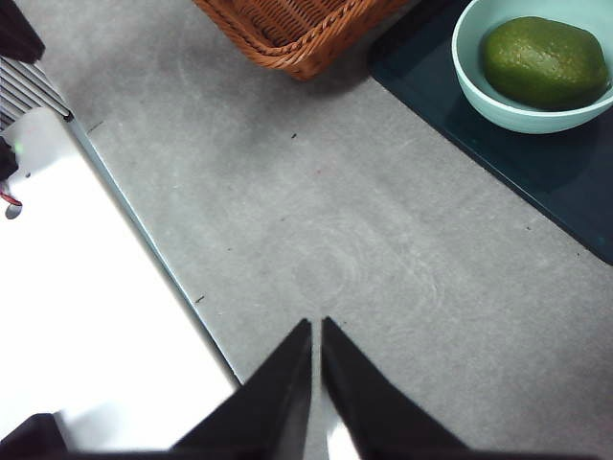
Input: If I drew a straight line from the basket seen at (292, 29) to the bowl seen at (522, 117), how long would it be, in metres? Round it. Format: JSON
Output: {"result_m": 0.23}
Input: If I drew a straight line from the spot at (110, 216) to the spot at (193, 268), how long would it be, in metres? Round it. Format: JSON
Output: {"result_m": 0.10}
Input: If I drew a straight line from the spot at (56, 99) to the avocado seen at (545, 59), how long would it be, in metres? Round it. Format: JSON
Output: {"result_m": 0.47}
